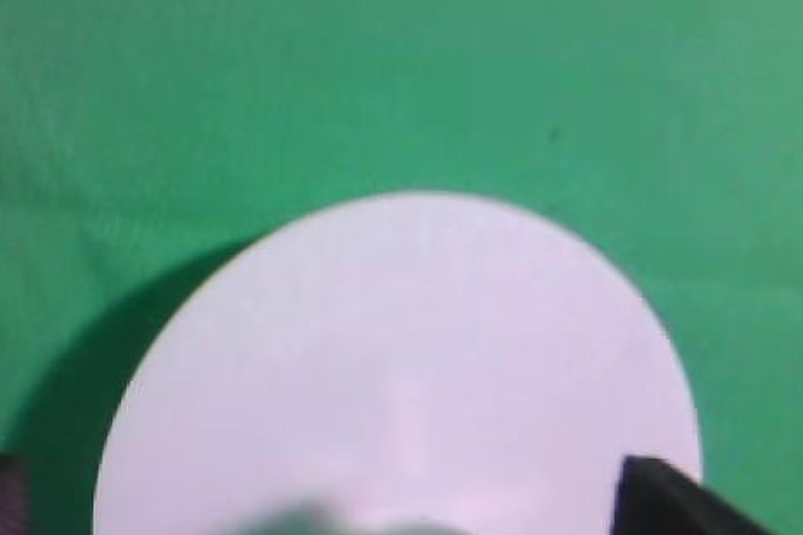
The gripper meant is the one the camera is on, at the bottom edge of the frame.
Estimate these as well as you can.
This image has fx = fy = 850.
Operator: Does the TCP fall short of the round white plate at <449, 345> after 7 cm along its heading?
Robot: nope
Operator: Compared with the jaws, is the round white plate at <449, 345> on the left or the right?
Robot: right
